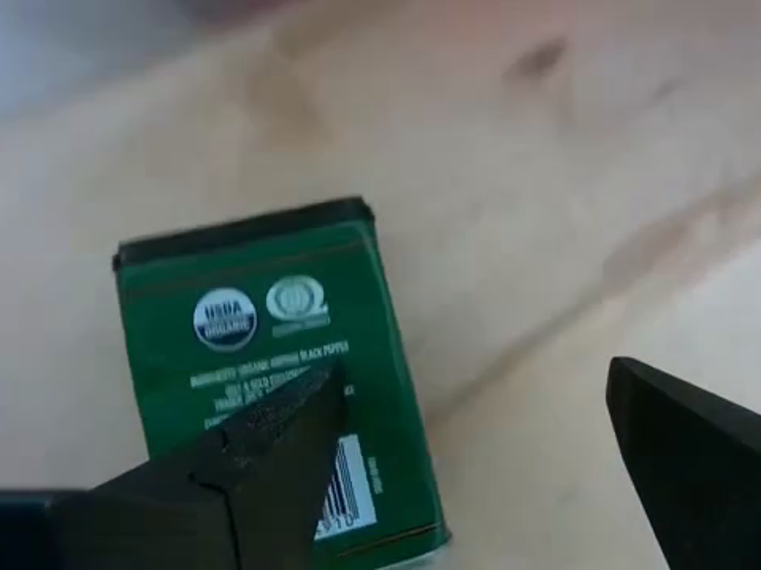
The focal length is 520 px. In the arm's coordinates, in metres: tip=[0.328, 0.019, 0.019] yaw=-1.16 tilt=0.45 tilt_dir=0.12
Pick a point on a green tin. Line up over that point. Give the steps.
Green tin: at (267, 285)
Going straight down, the gripper lands at: (451, 369)
Gap right in the image ≈ -0.043 m
Gap up in the image ≈ 0.020 m
Image right, in the arm's axes = (cos(yaw), sin(yaw)) = (cos(-1.16), sin(-1.16)) = (0.399, -0.917)
Image up, in the arm's axes = (-sin(yaw), cos(yaw)) = (0.917, 0.399)
Move = gap right · image right + gap up · image up = -0.043 · (0.399, -0.917) + 0.020 · (0.917, 0.399) = (0.001, 0.047) m
Target = tip + move = (0.328, 0.019) + (0.001, 0.047) = (0.329, 0.066) m
Distance to move = √(0.001² + 0.047²) = 0.047 m
Lined up already (within 0.02 m)? 0.047 ≥ 0.02, so no
